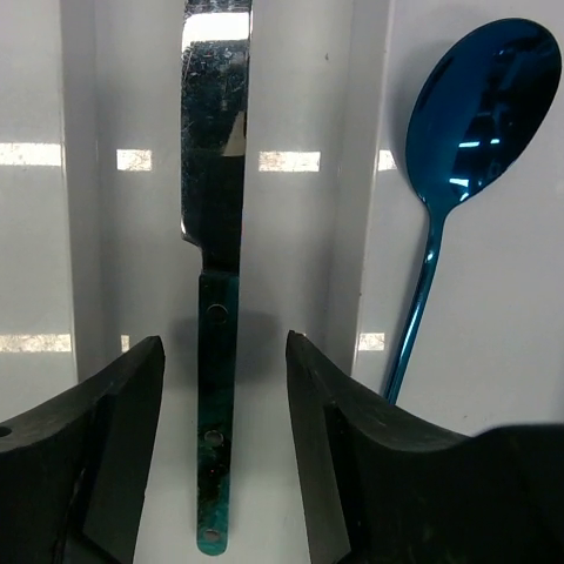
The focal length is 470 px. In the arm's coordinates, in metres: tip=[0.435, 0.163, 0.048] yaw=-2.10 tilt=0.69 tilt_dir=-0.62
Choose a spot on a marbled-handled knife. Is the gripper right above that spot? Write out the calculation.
Marbled-handled knife: pixel (216, 24)
Going straight down, the gripper lands at: (224, 345)
Gap right in the image ≈ -0.001 m
Gap up in the image ≈ 0.086 m
Image right, in the arm's axes = (cos(yaw), sin(yaw)) = (cos(-2.10), sin(-2.10)) = (-0.505, -0.863)
Image up, in the arm's axes = (-sin(yaw), cos(yaw)) = (0.863, -0.505)
Move = gap right × image right + gap up × image up = -0.001 × (-0.505, -0.863) + 0.086 × (0.863, -0.505) = (0.075, -0.043) m
Target = tip + move = (0.435, 0.163) + (0.075, -0.043) = (0.510, 0.120) m
Length of the move = √(0.075² + (-0.043)²) = 0.086 m
Lined up (within 0.02 m)? 0.086 ≥ 0.02, so no
